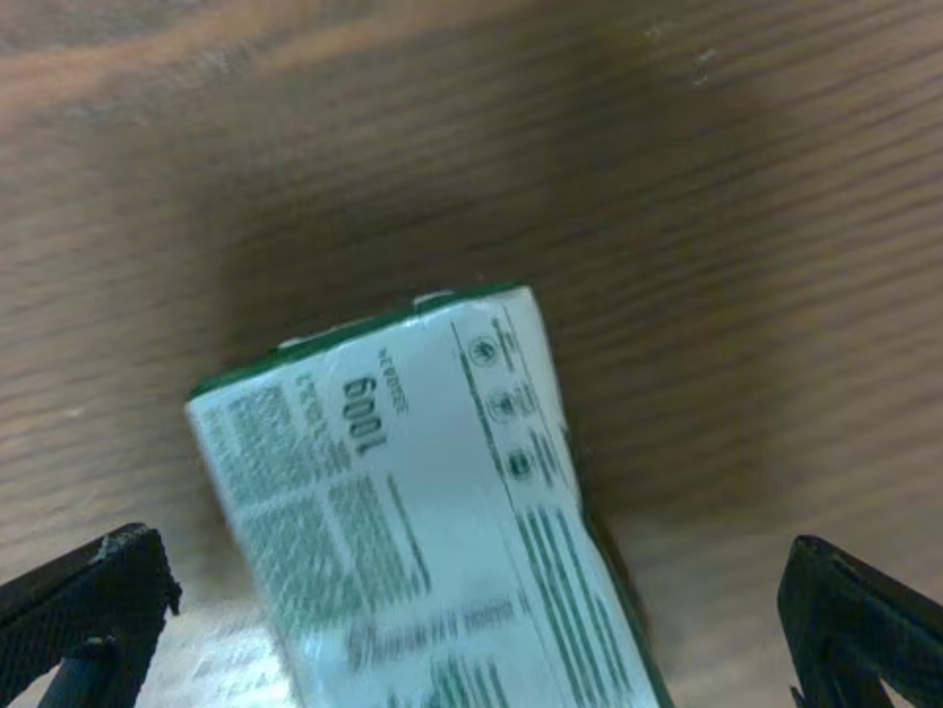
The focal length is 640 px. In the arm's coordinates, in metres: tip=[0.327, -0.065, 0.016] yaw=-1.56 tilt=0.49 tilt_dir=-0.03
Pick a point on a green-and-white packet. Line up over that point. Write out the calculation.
Green-and-white packet: at (403, 522)
Where the gripper would land: (464, 585)
Gap right in the picture ≈ -0.009 m
Gap up in the picture ≈ 0.011 m
Picture right, in the arm's axes = (cos(yaw), sin(yaw)) = (cos(-1.56), sin(-1.56)) = (0.011, -1.000)
Picture up, in the arm's axes = (-sin(yaw), cos(yaw)) = (1.000, 0.011)
Move = gap right · picture right + gap up · picture up = -0.009 · (0.011, -1.000) + 0.011 · (1.000, 0.011) = (0.011, 0.009) m
Goal = tip + move = (0.327, -0.065) + (0.011, 0.009) = (0.338, -0.056) m
Length of the move = √(0.011² + 0.009²) = 0.014 m
Lined up already (within 0.02 m)? 0.014 < 0.02, so yes
